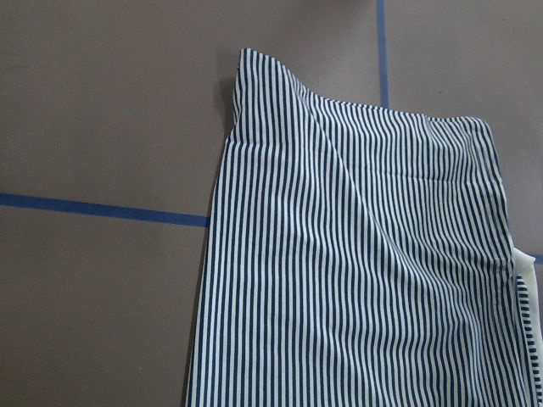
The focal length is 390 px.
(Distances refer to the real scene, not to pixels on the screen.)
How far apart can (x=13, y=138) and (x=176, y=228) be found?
0.498 ft

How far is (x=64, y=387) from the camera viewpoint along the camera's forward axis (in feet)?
0.939

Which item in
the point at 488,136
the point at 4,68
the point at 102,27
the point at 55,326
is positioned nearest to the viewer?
the point at 55,326

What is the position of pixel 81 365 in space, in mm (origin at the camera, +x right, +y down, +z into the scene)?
(-142, 119, 293)

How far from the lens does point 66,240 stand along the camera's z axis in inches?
12.32

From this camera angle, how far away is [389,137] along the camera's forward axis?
16.26 inches

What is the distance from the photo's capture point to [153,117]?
1.178 ft

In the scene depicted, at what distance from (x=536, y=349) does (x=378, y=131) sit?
270 millimetres

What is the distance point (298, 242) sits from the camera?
1.169 feet

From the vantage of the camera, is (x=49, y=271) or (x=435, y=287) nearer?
(x=49, y=271)

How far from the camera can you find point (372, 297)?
361 mm

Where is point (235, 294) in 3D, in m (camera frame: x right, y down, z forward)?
(-0.031, 0.075, 0.332)

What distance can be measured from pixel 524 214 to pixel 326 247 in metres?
0.246

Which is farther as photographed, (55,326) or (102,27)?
(102,27)

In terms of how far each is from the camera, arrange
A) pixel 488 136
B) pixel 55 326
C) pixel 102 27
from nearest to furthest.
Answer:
pixel 55 326 < pixel 102 27 < pixel 488 136

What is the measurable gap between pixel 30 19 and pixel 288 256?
316 mm

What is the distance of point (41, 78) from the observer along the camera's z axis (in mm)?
343

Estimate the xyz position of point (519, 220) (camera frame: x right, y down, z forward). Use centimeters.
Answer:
(27.4, 1.6, 43.6)

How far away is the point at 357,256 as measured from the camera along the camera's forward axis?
1.207 feet

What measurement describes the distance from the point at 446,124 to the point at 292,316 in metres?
0.273

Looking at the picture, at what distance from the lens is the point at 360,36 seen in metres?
0.447

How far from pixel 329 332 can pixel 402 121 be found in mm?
233
